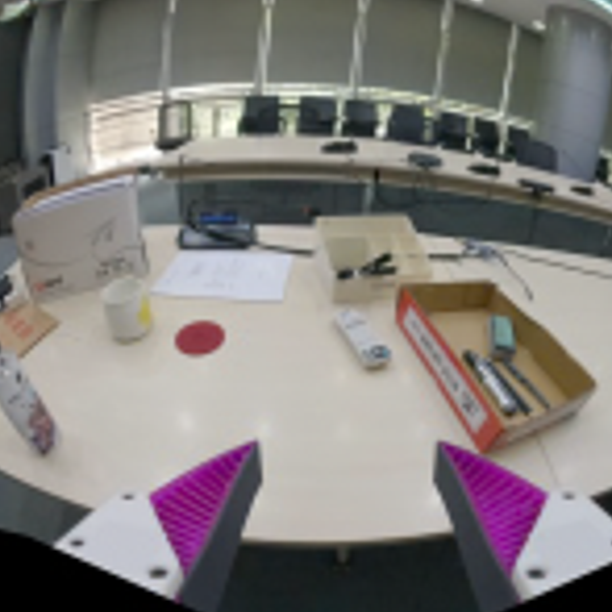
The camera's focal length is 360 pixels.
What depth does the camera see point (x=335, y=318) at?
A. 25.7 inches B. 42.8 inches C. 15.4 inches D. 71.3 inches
A

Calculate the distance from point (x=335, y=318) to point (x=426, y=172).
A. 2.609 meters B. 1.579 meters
B

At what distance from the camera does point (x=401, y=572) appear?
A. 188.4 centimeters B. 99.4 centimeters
B

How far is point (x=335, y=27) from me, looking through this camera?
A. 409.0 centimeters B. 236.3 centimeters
A

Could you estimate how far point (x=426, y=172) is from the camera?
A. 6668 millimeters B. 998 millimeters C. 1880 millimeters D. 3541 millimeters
C

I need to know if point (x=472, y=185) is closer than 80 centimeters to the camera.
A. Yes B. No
B

